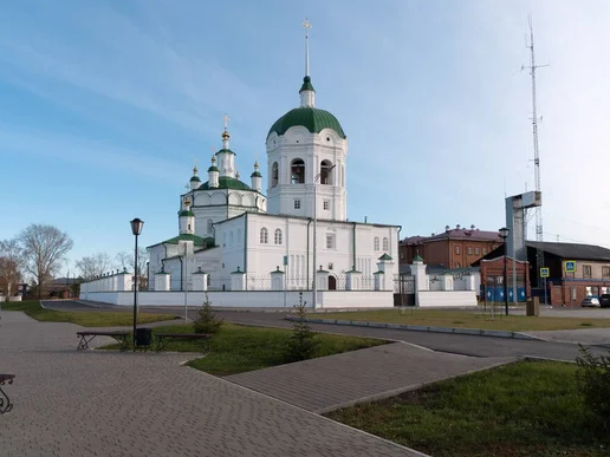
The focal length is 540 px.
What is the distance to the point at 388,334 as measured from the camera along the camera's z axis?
56.0ft

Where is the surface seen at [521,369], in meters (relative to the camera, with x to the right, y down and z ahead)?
(3.72, 2.41, 9.36)

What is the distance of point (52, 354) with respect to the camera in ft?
50.4

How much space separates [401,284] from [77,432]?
104 feet

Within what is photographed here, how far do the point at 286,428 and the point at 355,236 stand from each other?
42.5 metres

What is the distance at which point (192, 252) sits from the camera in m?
50.5

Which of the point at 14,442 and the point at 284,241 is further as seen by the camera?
the point at 284,241

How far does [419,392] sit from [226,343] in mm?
8532

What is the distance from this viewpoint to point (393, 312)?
101ft

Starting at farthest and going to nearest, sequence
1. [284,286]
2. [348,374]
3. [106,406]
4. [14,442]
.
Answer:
[284,286], [348,374], [106,406], [14,442]

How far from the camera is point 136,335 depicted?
629 inches

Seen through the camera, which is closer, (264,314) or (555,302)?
(264,314)

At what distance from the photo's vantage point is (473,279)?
45345 mm

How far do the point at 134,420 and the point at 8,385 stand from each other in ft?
14.7

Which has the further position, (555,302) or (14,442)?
(555,302)

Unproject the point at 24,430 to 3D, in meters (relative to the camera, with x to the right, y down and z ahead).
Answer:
(-3.82, 2.75, 7.29)

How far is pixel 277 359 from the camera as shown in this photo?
1317cm

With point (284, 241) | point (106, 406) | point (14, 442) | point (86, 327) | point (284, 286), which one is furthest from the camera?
point (284, 241)

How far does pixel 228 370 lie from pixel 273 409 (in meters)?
4.41

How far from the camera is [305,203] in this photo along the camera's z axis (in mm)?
48700

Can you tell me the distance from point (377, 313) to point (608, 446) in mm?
23252

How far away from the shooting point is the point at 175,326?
21.1 m

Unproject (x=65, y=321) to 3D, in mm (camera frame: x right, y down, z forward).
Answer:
(-13187, 5142, 29567)
